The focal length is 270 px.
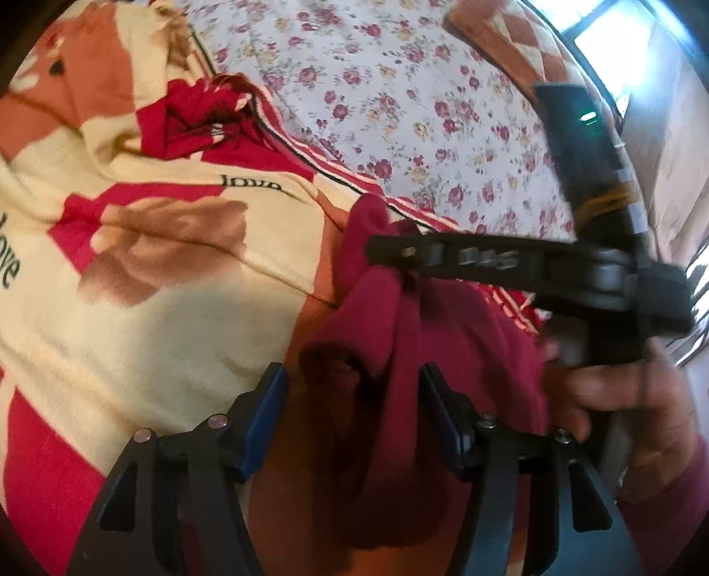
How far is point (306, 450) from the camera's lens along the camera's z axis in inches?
4.06

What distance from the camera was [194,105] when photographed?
182mm

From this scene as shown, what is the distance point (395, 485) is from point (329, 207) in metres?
0.237

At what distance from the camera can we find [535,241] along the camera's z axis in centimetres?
7.2

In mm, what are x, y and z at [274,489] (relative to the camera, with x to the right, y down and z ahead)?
(-31, 75, 84)

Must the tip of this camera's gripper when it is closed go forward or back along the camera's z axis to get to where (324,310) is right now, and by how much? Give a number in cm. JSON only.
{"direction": "forward", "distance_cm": 3.2}

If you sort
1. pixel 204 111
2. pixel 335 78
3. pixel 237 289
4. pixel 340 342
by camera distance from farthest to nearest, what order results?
pixel 335 78
pixel 204 111
pixel 237 289
pixel 340 342

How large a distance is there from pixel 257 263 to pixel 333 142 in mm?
228

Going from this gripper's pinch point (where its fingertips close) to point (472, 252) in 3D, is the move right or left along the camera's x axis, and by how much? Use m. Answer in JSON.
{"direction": "right", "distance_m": 0.042}

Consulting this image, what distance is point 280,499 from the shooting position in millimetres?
82

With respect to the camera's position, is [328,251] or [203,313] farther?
[328,251]

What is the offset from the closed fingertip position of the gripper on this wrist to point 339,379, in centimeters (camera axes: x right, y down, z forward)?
(-0.7, 0.2, -1.2)

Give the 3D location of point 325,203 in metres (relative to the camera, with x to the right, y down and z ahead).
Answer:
(-0.028, -0.092, 0.256)

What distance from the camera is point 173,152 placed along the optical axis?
183mm

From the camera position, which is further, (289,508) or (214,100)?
(214,100)

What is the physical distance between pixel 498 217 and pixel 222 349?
1.333 ft

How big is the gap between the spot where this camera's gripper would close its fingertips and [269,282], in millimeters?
67

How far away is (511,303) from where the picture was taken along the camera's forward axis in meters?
0.400

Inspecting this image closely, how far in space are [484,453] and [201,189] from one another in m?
0.227

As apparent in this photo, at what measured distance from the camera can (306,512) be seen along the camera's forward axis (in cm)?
8.3

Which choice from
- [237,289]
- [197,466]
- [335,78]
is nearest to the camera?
[197,466]

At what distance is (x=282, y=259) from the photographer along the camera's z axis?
16.5 centimetres

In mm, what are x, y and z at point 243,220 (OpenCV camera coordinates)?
(-72, -49, 162)

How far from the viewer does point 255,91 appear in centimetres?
22.7

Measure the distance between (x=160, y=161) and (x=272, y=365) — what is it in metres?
0.211

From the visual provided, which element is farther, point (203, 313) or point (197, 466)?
point (203, 313)

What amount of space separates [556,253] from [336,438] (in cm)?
11.3
